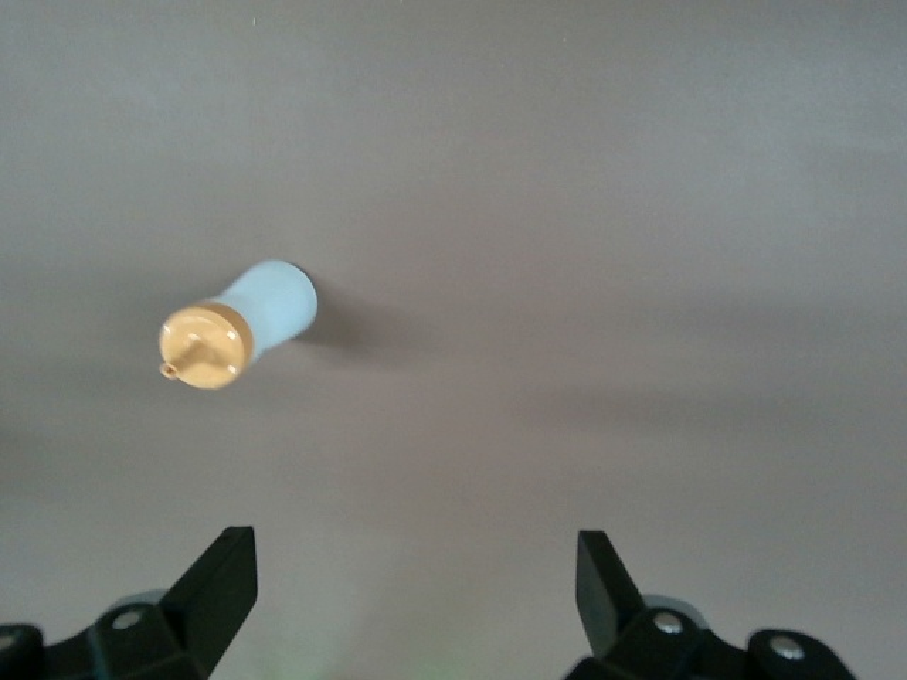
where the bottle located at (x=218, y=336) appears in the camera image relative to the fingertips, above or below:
above
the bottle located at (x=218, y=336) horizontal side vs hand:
left
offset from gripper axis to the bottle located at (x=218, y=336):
0.137 meters left and 0.042 meters up
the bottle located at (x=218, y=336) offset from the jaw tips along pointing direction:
0.187 meters
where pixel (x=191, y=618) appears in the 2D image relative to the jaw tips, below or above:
below
